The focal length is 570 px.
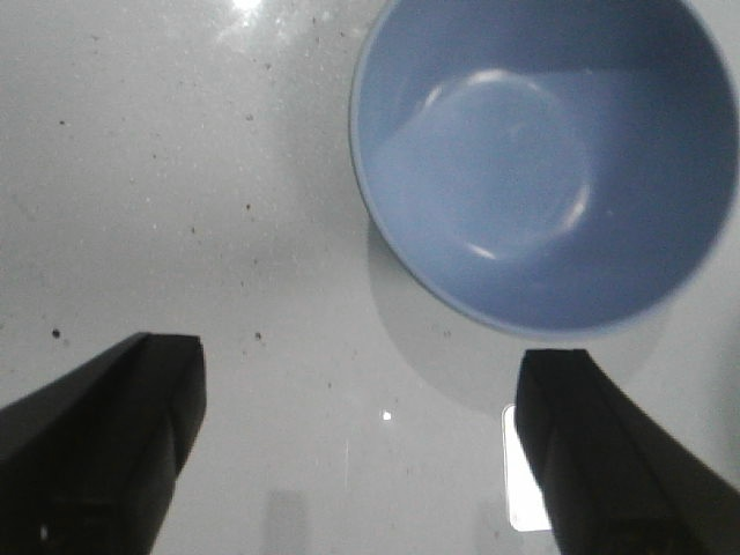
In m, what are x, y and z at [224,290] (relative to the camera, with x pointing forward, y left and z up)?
(0.232, 0.060, -0.016)

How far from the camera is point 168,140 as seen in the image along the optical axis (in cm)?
23.7

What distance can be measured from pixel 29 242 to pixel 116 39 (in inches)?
3.57

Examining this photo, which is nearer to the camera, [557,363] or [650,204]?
[557,363]

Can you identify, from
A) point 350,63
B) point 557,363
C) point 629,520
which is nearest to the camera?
point 629,520

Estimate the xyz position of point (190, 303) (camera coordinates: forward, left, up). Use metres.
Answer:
(0.231, 0.073, -0.021)

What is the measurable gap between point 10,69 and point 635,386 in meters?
0.29

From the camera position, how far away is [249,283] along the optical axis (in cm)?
23.3

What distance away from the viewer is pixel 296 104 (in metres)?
0.24

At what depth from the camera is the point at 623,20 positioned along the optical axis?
214 mm

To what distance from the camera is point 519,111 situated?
0.25 meters

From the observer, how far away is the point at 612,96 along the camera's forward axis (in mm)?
231

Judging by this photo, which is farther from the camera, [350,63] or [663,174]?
[350,63]

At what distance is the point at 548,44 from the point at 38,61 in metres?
0.21

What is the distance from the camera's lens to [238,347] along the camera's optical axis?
0.23 metres

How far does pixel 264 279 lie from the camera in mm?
234

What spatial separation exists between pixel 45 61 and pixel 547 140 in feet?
0.70

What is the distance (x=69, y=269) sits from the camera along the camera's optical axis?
22.9 cm

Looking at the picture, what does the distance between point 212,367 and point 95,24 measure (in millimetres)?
151

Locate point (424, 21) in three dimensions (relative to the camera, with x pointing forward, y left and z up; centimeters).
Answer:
(20.7, -2.0, 8.4)

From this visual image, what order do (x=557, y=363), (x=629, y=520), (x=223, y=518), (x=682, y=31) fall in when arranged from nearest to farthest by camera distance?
1. (x=629, y=520)
2. (x=557, y=363)
3. (x=682, y=31)
4. (x=223, y=518)

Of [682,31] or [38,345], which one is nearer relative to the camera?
[682,31]

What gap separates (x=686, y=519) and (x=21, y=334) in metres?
0.23
